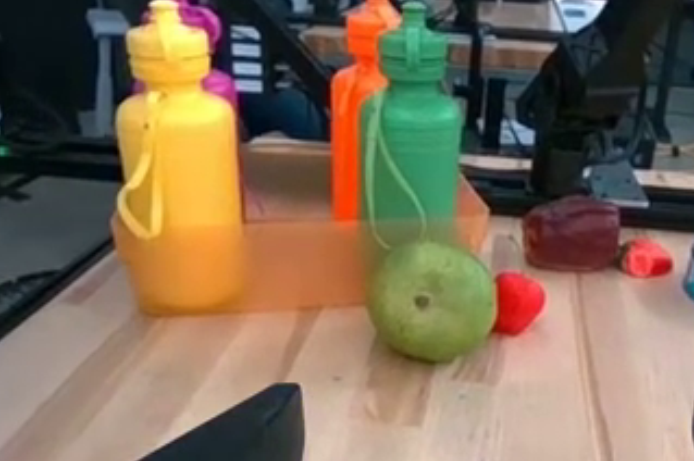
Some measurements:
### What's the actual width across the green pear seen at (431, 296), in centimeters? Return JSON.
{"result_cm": 7.5}

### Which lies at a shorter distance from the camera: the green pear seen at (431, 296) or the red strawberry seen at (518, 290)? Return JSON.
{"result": "green pear"}

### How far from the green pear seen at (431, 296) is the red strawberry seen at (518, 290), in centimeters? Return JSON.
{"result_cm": 8.9}

